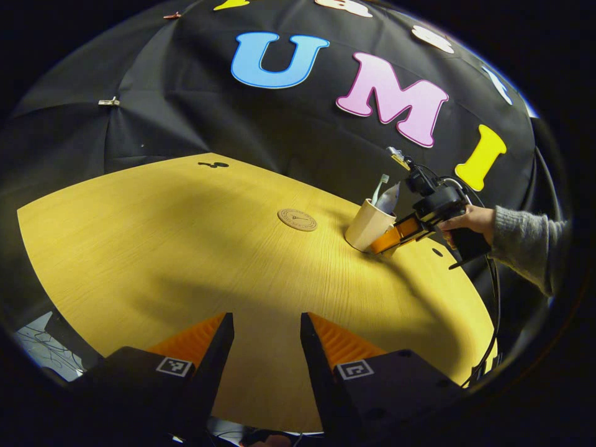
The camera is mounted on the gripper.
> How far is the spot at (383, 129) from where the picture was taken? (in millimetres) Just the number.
545
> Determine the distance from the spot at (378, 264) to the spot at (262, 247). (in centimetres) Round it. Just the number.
24
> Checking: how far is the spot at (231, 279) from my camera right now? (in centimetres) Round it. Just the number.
22
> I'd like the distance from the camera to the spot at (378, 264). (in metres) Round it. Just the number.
0.38
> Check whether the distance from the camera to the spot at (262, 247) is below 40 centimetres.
Yep.
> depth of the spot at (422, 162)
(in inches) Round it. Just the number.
23
